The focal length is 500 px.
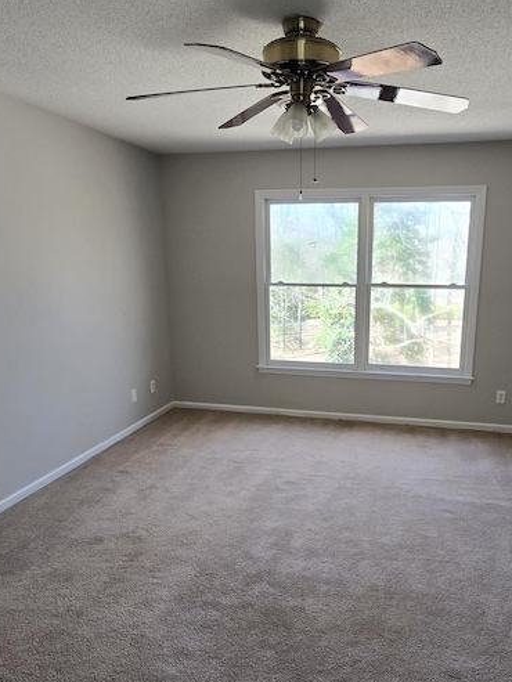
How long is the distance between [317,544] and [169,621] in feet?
2.91

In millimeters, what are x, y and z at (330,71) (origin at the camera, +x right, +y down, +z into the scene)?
(289, -1000, 1903)

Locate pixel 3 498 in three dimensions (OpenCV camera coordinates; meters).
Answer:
(-1.52, 0.98, 3.26)

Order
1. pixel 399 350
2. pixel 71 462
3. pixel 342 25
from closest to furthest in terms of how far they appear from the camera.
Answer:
pixel 342 25, pixel 71 462, pixel 399 350

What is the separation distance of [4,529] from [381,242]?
3.50 meters

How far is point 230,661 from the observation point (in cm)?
193

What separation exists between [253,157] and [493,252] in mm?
2253

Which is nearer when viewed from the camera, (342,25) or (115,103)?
(342,25)

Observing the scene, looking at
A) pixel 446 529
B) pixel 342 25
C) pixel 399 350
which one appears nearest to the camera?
pixel 342 25

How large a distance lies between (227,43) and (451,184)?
253 centimetres

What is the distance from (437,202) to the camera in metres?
4.22

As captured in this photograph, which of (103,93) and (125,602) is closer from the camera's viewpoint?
(125,602)

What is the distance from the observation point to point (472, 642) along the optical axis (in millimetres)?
1924

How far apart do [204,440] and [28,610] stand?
210cm

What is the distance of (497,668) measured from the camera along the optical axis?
1.78 metres

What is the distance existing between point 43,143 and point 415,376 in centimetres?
335

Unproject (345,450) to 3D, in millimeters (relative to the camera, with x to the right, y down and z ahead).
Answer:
(738, 890, 3958)

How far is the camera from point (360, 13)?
1931 mm

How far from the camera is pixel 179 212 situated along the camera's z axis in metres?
4.89

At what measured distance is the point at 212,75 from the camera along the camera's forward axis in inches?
104

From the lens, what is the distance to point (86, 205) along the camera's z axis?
153 inches

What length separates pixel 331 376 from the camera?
4.70 m

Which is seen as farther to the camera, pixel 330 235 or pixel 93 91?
pixel 330 235
